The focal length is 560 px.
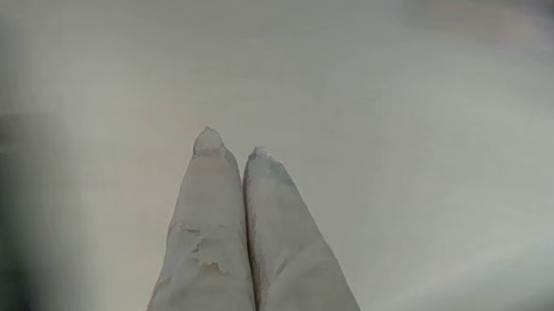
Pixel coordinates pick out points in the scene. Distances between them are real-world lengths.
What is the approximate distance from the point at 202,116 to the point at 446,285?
0.30m

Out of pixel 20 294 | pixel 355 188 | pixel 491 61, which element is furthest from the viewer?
pixel 491 61

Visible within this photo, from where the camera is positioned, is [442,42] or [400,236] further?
[442,42]

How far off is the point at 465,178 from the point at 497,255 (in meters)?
0.09

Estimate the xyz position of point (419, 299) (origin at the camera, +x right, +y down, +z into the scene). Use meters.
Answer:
(0.129, 0.134, 0.532)

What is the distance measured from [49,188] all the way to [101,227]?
71mm

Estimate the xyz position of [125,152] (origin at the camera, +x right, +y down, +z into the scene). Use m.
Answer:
(-0.161, -0.004, 0.576)

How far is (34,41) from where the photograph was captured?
2.160 ft

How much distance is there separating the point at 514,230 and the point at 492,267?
0.194 feet

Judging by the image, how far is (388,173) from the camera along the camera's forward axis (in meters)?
0.62

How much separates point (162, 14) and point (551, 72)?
0.50 metres

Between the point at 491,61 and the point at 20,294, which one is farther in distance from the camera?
the point at 491,61

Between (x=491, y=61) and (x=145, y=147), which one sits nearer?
(x=145, y=147)

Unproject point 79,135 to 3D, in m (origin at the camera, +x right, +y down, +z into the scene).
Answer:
(-0.212, -0.022, 0.579)

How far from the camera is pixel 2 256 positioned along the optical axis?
475 millimetres

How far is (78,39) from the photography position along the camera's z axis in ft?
2.20

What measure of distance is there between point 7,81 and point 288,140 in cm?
32.6

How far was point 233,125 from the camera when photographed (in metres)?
0.62

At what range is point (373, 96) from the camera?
2.257ft

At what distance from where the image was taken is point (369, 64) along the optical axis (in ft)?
2.37

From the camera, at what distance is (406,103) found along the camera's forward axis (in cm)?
69.1

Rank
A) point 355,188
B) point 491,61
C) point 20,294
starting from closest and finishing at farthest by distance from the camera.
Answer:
point 20,294
point 355,188
point 491,61

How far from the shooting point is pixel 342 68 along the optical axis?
2.334 ft
